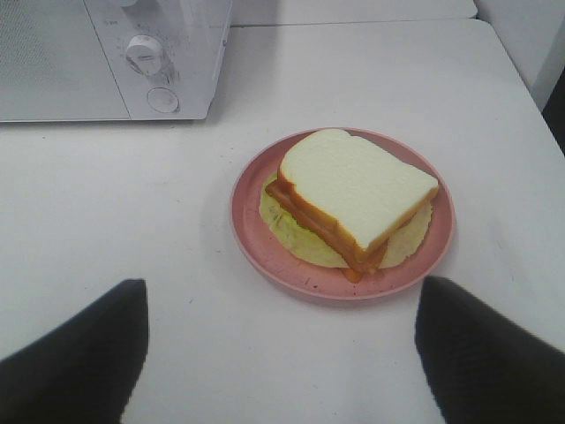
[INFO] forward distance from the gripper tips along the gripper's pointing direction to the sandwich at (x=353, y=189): 10.7in
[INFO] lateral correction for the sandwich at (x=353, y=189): Right
